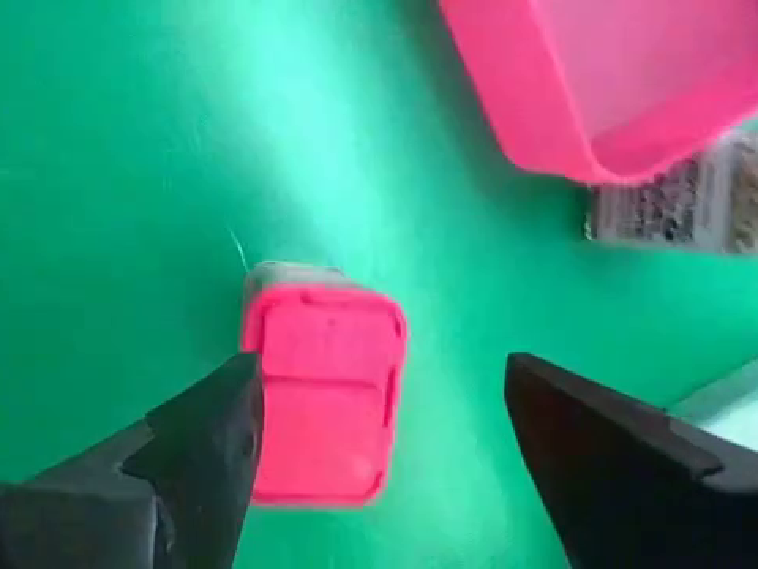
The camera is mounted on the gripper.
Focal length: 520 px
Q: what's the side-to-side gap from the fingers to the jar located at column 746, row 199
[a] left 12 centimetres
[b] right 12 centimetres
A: [b]
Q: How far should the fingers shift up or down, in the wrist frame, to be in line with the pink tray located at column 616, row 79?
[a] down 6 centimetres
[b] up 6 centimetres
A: [b]
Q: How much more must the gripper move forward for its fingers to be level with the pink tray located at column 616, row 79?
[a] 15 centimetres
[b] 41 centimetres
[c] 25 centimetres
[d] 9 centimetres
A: [a]
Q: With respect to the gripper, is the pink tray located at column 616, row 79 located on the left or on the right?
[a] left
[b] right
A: [b]
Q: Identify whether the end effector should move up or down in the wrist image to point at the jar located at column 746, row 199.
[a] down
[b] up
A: [b]
